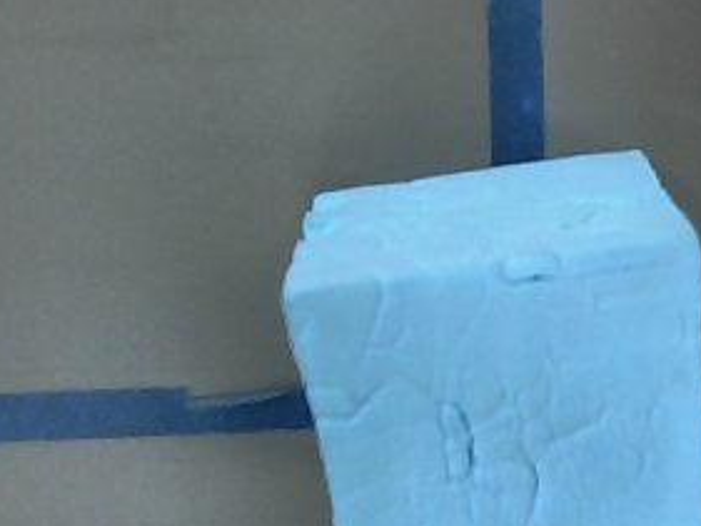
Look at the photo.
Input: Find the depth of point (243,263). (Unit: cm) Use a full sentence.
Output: Point (243,263) lies at roughly 21.9 centimetres from the camera.
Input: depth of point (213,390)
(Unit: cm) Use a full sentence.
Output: Looking through the camera, point (213,390) is about 22.6 centimetres away.
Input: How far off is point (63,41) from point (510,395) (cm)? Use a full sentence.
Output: The estimated distance from point (63,41) to point (510,395) is 10.2 centimetres.
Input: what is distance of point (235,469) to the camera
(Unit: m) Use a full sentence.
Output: In this image, the depth of point (235,469) is roughly 0.230 metres.
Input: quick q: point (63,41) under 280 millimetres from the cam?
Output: Yes.
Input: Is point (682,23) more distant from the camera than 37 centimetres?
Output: No.
